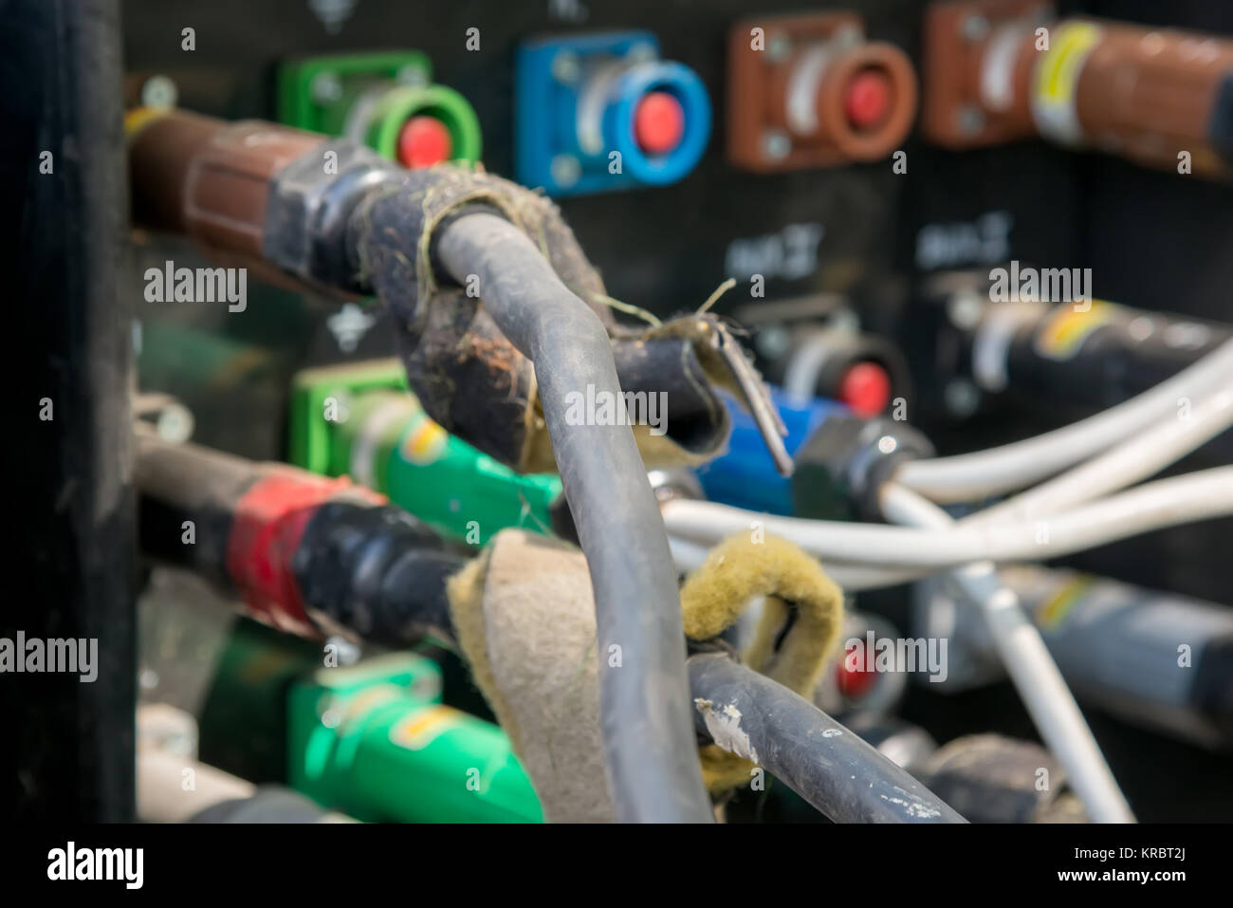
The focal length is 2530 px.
The segment joining the grey rubber cable seen at (x=599, y=525) and the black connector coupling seen at (x=322, y=211) has a length of 24 cm.
The distance between the lens and the green socket panel seen at (x=373, y=100) is 98 cm.
The straight-line distance between the green cable connector seen at (x=411, y=454) and the green socket panel seen at (x=373, y=100) is 14 cm.
In camera coordinates, the green cable connector seen at (x=411, y=454) has a depth of 99 cm.
Out of the grey rubber cable seen at (x=599, y=525) and the spot at (x=32, y=538), the one further from the camera is the spot at (x=32, y=538).
The z-distance from the camera to the black connector coupling seen at (x=322, y=211) is 83 cm.
Going straight from the white cable seen at (x=1026, y=668) to the yellow frayed fabric seen at (x=780, y=594) covers 26 cm.
The nearer to the camera, of the yellow frayed fabric and the white cable seen at (x=1026, y=668), is the yellow frayed fabric.
